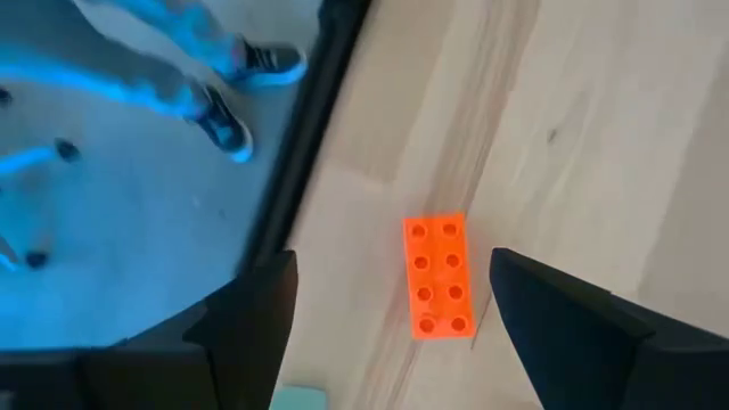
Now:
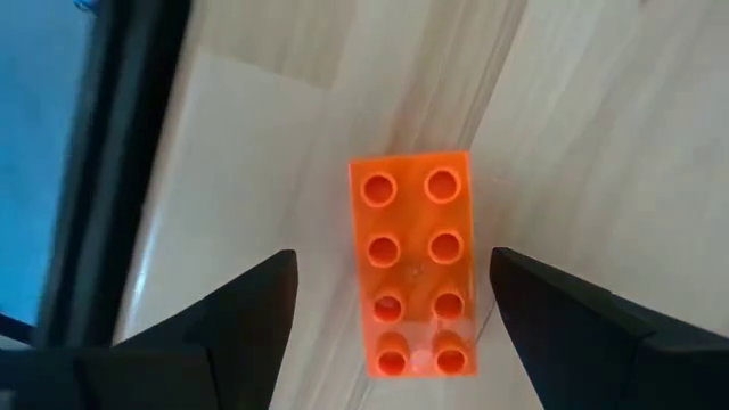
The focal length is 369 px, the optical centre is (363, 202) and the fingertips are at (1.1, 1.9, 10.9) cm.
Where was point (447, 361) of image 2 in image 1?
[456, 324]
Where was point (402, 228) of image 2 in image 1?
[430, 251]
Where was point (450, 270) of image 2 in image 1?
[456, 272]
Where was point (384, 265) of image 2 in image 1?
[422, 270]
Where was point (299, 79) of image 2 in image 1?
[376, 178]
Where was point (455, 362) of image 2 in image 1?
[460, 325]
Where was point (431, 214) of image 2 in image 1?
[445, 244]
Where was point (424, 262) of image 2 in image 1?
[442, 269]
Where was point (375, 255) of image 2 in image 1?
[417, 265]
